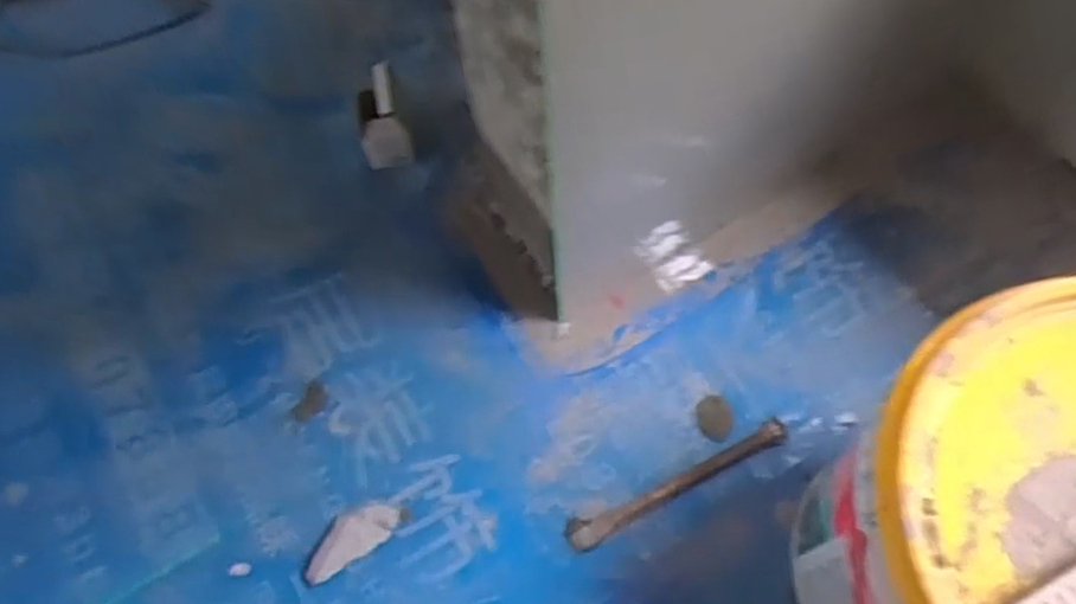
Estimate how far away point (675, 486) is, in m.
0.825
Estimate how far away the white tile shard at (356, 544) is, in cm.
82.5
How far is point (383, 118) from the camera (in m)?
0.942
